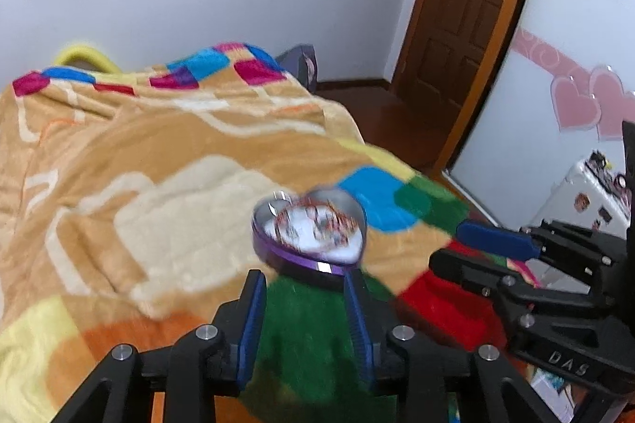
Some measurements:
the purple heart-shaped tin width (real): 9.3 cm
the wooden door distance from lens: 127.7 cm
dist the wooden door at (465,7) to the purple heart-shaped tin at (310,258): 194.1 cm
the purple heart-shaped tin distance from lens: 21.2 cm
